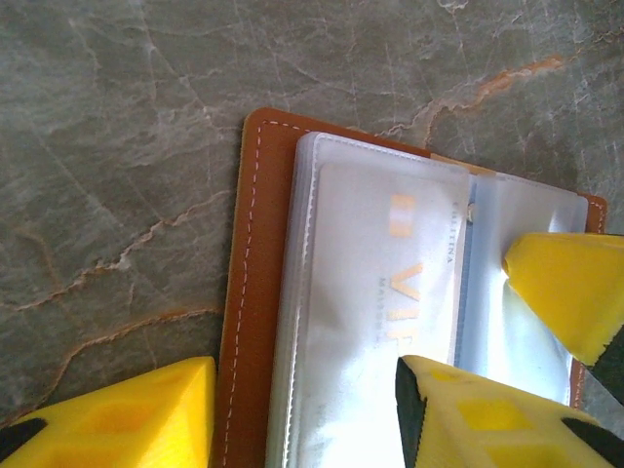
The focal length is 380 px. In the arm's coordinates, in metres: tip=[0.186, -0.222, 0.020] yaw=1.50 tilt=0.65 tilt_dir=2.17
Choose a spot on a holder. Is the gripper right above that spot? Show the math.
Holder: at (254, 292)
Spot straight below the gripper: (312, 376)
Offset right in the picture ≈ -0.010 m
Offset up in the picture ≈ 0.020 m
Picture right, in the arm's axes = (cos(yaw), sin(yaw)) = (cos(1.50), sin(1.50)) = (0.071, 0.997)
Picture up, in the arm's axes = (-sin(yaw), cos(yaw)) = (-0.997, 0.071)
Move = offset right × picture right + offset up × picture up = -0.010 × (0.071, 0.997) + 0.020 × (-0.997, 0.071) = (-0.021, -0.009) m
Goal = tip + move = (0.186, -0.222) + (-0.021, -0.009) = (0.165, -0.231) m
Distance to move = √((-0.021)² + (-0.009)²) = 0.023 m
Lined up (within 0.02 m)? 0.023 ≥ 0.02, so no
